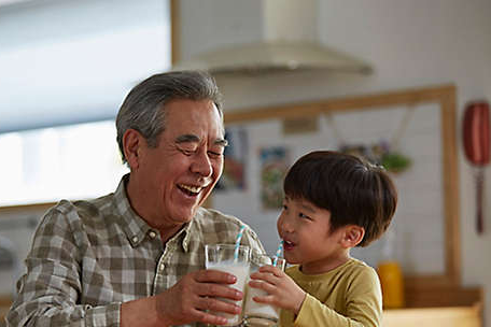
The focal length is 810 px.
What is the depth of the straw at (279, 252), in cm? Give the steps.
Opposite edges: (282, 240), (275, 266)
True span ≈ 5.1 cm
Span in pixels = √((282 − 275)² + (266 − 240)²) = 27 px
Distance from the camera = focal length × true span ÷ span in pixels = 810 × 5.1 ÷ 27 = 153.0 cm
